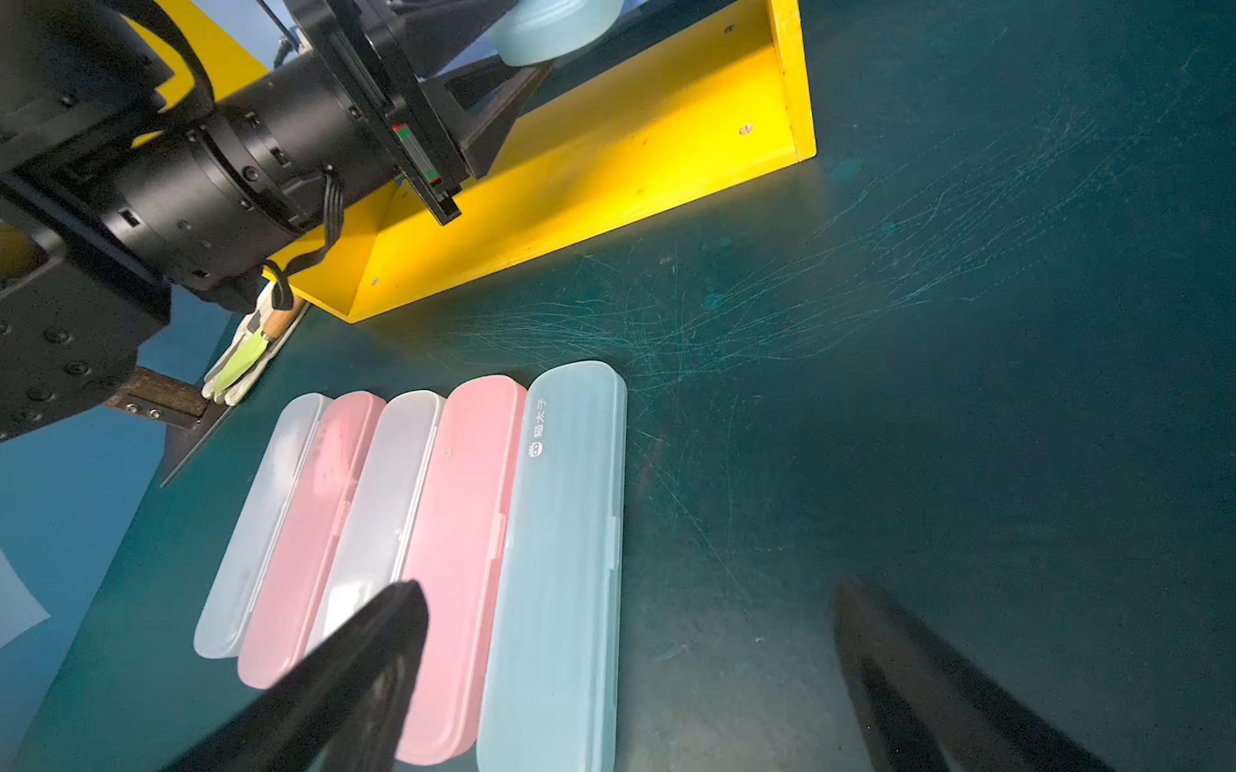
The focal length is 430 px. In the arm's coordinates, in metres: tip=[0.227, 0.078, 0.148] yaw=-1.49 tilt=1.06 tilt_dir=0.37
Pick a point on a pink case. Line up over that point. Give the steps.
Pink case: at (452, 561)
Going straight down, the gripper lands at: (768, 625)
Gap right in the image ≈ -0.196 m
Gap up in the image ≈ 0.035 m
Image right, in the arm's axes = (cos(yaw), sin(yaw)) = (cos(-1.49), sin(-1.49)) = (0.081, -0.997)
Image up, in the arm's axes = (-sin(yaw), cos(yaw)) = (0.997, 0.081)
Move = gap right · image right + gap up · image up = -0.196 · (0.081, -0.997) + 0.035 · (0.997, 0.081) = (0.019, 0.198) m
Goal = tip + move = (0.227, 0.078) + (0.019, 0.198) = (0.246, 0.276) m
Length of the move = √(0.019² + 0.198²) = 0.199 m
Lined up already (within 0.02 m)? 0.199 ≥ 0.02, so no
